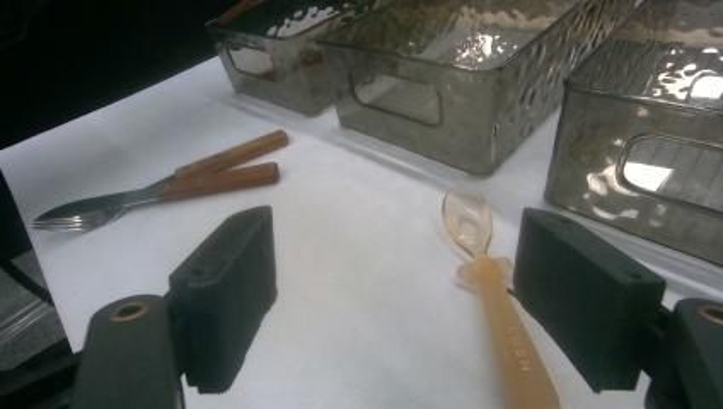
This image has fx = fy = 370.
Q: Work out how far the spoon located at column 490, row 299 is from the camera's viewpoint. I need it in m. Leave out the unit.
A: 0.175
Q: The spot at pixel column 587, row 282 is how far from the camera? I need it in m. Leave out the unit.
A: 0.075
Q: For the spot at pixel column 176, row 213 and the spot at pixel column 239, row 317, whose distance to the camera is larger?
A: spot at pixel column 176, row 213
